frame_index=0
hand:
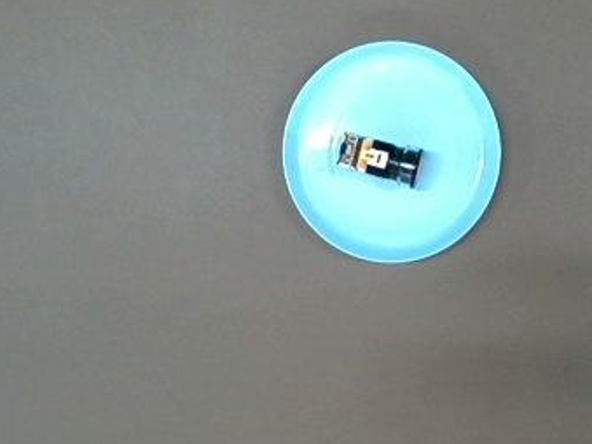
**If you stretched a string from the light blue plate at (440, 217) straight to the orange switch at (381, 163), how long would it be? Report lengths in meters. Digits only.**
0.075

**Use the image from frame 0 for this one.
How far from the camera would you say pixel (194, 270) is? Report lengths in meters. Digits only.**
0.627

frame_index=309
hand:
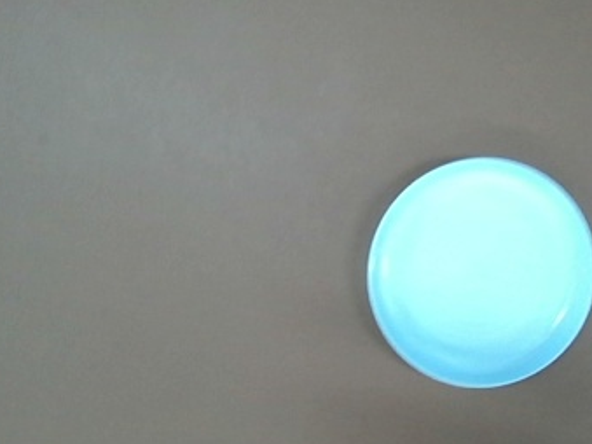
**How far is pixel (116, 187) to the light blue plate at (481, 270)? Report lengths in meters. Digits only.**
0.304

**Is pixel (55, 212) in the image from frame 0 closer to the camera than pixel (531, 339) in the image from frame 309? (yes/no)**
no

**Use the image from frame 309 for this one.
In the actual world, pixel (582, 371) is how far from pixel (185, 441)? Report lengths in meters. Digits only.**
0.339

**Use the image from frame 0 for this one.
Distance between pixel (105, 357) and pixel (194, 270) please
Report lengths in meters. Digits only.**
0.118

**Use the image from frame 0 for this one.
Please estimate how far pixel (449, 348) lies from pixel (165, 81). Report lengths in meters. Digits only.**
0.344

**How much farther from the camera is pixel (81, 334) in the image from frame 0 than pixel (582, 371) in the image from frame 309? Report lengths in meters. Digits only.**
0.110

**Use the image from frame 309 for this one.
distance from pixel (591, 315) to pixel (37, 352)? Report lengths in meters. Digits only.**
0.460

